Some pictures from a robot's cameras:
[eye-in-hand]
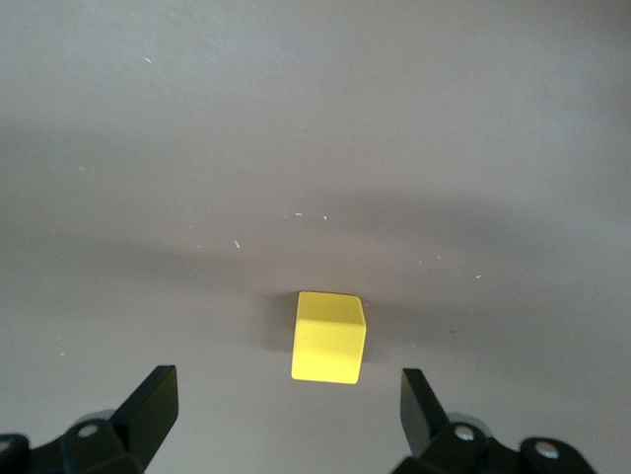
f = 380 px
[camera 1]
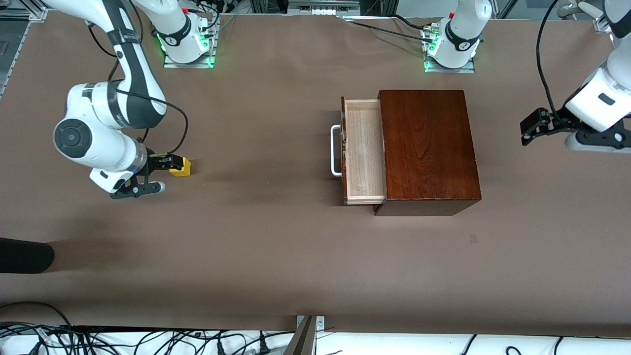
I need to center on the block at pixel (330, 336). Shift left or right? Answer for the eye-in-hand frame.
Right
